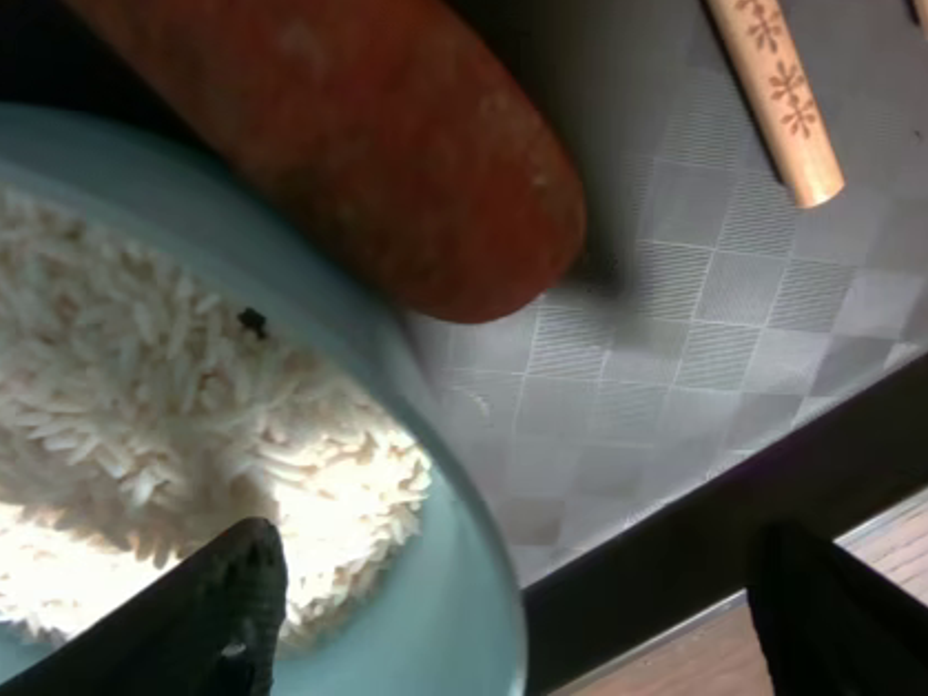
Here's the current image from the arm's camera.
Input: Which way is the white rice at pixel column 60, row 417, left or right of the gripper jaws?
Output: Left.
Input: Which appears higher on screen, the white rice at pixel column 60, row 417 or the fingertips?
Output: The white rice at pixel column 60, row 417.
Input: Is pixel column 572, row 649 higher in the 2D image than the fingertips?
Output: No.
